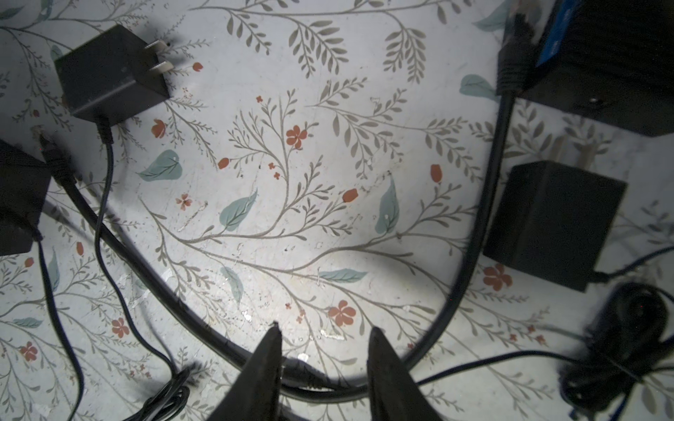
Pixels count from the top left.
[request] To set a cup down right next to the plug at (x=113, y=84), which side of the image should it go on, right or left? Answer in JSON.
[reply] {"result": "left"}
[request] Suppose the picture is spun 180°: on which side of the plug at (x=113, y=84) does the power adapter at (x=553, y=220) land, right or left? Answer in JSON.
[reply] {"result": "left"}
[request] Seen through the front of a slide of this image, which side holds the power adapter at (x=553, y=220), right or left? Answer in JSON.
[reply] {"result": "right"}
